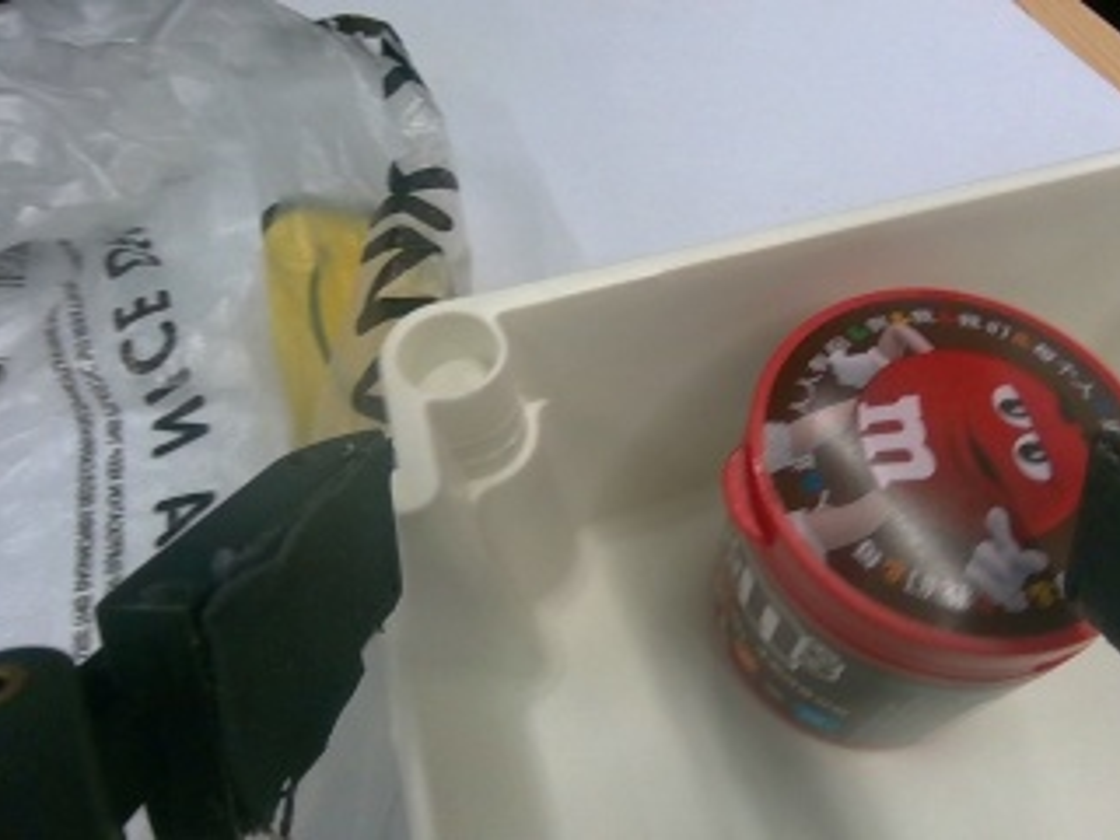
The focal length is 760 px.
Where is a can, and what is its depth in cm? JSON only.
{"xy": [901, 481], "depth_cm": 11.1}
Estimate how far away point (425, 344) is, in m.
0.119
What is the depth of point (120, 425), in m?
0.197
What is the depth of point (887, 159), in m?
0.267
